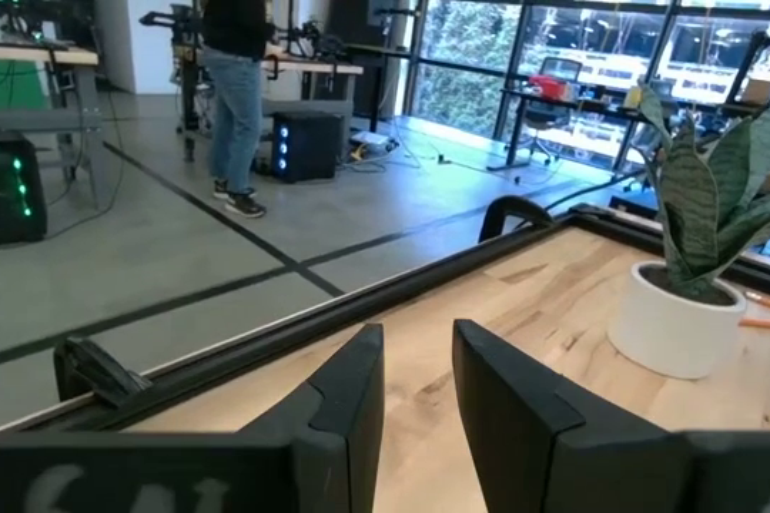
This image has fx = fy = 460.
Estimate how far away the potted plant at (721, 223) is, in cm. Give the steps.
Actual size ≈ 22.3 cm
Opposite edges: (700, 377), (735, 123)
Size in the image = sqrt((735 - 700)^2 + (377 - 123)^2) = 256 px
Distance = focal length * actual size / size in the image = 460 * 22.3 / 256 = 40.1 cm
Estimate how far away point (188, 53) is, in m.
3.344
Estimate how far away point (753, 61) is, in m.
3.176
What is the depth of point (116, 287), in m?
2.037
